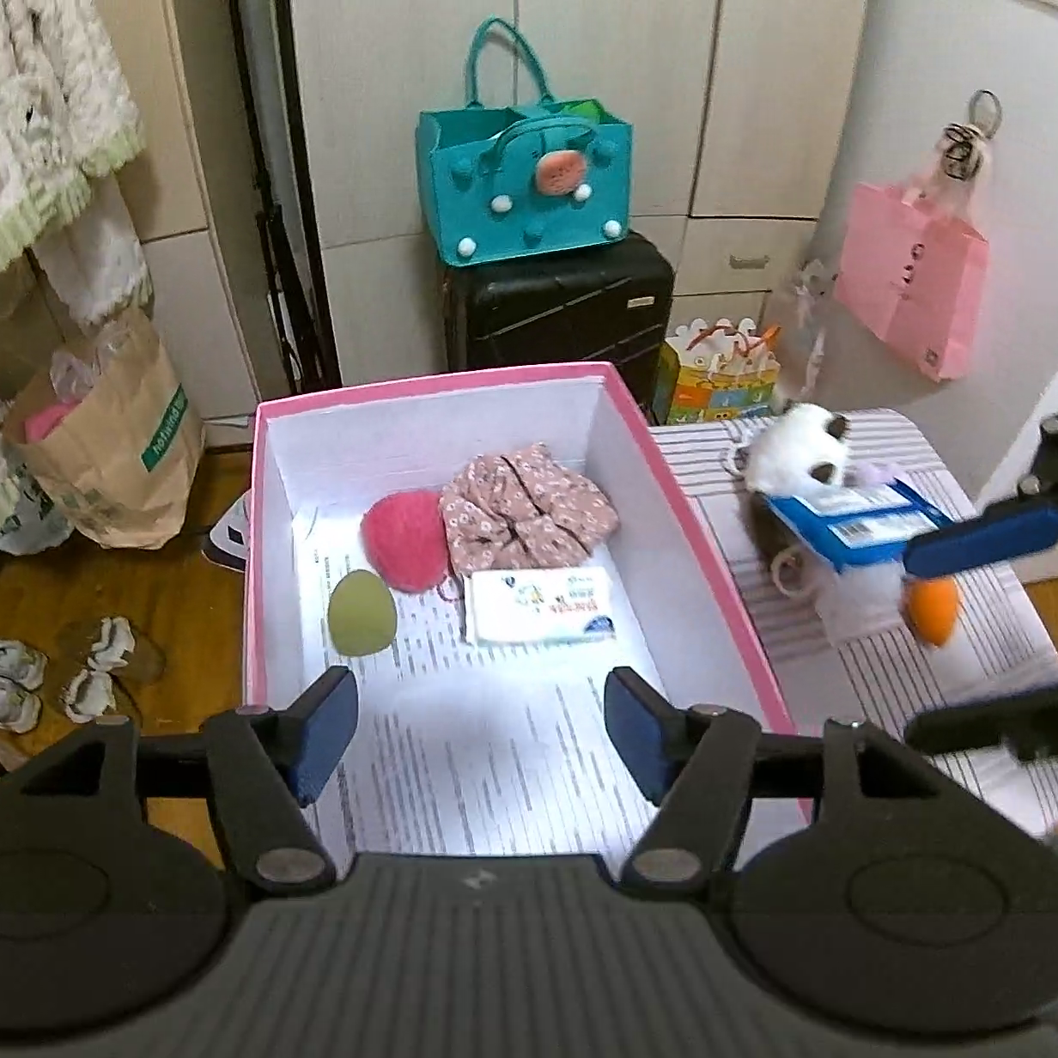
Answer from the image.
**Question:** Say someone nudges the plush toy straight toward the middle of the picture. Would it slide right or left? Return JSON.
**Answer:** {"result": "left"}

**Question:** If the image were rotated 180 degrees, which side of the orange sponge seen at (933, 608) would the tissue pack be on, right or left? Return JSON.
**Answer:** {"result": "right"}

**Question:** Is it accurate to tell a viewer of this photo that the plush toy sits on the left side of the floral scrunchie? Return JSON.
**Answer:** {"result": "no"}

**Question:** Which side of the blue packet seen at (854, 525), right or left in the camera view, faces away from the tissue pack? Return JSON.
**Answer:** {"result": "right"}

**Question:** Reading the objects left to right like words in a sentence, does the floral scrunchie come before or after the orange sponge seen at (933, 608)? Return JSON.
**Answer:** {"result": "before"}

